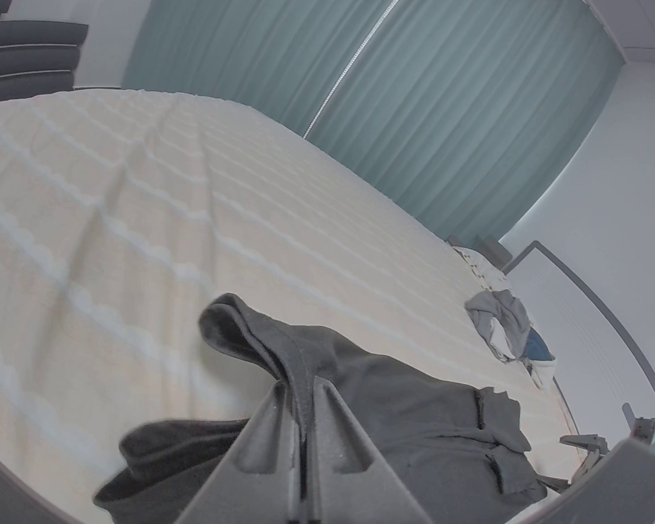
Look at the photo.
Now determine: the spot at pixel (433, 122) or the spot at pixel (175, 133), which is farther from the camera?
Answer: the spot at pixel (433, 122)
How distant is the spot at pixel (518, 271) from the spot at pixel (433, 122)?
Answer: 113.2 cm
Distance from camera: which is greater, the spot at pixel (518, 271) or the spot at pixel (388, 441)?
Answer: the spot at pixel (518, 271)
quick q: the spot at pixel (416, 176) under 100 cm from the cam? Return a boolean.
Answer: false
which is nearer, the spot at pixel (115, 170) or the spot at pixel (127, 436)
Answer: the spot at pixel (127, 436)
